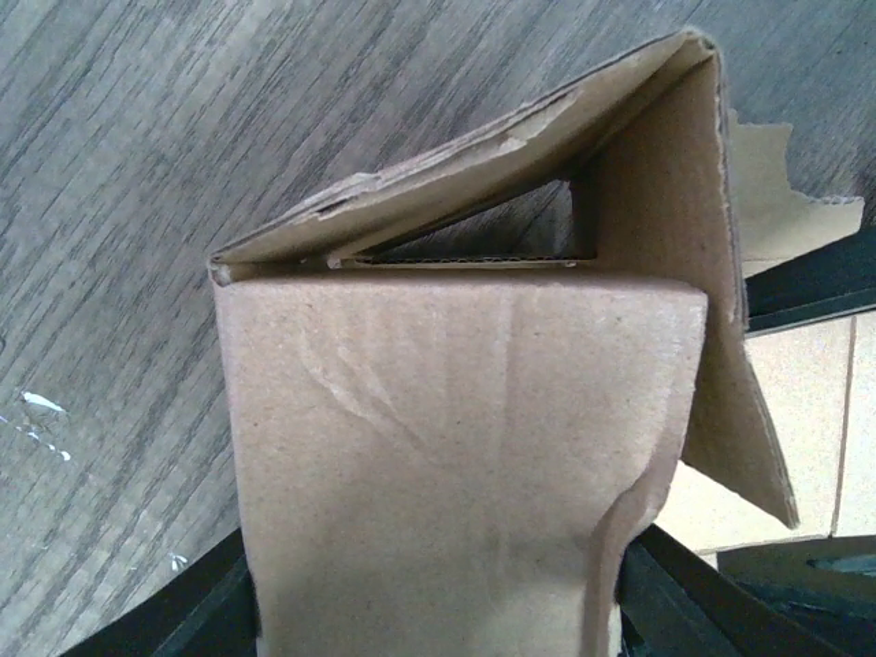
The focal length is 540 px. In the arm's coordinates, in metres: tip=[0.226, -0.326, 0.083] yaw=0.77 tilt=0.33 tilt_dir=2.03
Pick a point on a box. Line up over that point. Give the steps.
Box: at (452, 438)
Where the gripper would land: (446, 528)
Error right in the picture ~ -0.001 m
Error up in the picture ~ 0.025 m
Picture right, in the arm's axes = (cos(yaw), sin(yaw)) = (cos(0.77), sin(0.77)) = (0.718, 0.696)
Picture up, in the arm's axes = (-sin(yaw), cos(yaw)) = (-0.696, 0.718)
Move = error right * picture right + error up * picture up = -0.001 * (0.718, 0.696) + 0.025 * (-0.696, 0.718) = (-0.018, 0.017) m
Goal = tip + move = (0.226, -0.326) + (-0.018, 0.017) = (0.208, -0.309) m
Length of the move = sqrt((-0.018)**2 + 0.017**2) = 0.025 m
Lined up before moving (within 0.02 m)? 0.025 >= 0.02, so no
